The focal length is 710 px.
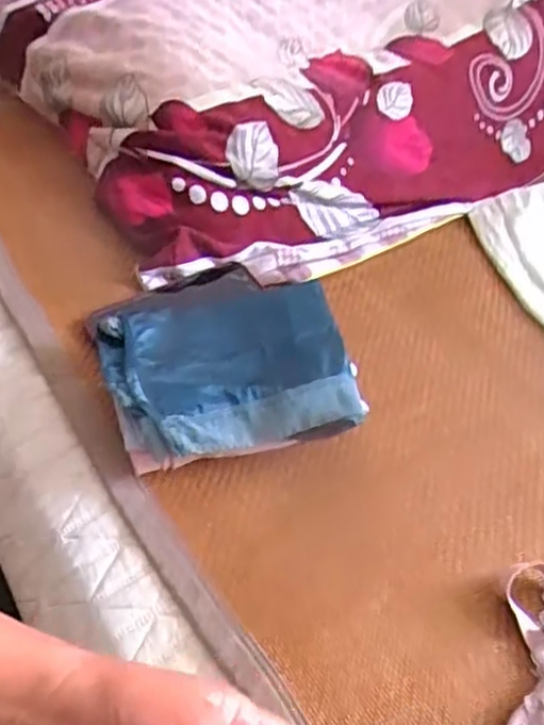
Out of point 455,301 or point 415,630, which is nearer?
point 415,630

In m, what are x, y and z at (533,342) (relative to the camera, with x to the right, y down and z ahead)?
(0.224, -0.013, 0.644)

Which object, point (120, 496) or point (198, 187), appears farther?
point (198, 187)

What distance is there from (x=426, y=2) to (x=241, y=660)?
740mm

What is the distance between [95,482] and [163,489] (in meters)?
0.050

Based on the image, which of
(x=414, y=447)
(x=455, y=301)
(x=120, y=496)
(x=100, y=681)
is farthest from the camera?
(x=455, y=301)

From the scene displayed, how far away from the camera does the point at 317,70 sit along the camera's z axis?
30.30 inches

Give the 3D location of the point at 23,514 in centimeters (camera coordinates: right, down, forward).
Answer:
(-18.5, 11.3, 50.1)

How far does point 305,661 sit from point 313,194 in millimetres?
440

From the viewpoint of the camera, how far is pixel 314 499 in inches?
19.93

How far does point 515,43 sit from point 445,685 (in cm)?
68.3

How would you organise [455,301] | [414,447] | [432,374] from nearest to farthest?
[414,447], [432,374], [455,301]

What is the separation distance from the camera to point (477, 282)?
2.268 feet

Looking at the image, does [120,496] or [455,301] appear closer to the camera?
[120,496]

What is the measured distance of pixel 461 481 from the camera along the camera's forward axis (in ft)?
1.733

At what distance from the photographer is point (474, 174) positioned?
77.9cm

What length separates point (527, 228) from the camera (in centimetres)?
72.7

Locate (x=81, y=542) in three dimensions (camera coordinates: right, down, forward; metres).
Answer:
(-0.136, 0.128, 0.480)

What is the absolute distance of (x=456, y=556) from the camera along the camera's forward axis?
48.3cm

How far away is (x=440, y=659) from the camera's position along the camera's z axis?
428 mm

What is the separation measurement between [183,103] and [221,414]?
325mm

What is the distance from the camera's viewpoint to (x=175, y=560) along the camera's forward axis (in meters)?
0.466

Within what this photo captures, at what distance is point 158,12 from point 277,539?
529 mm
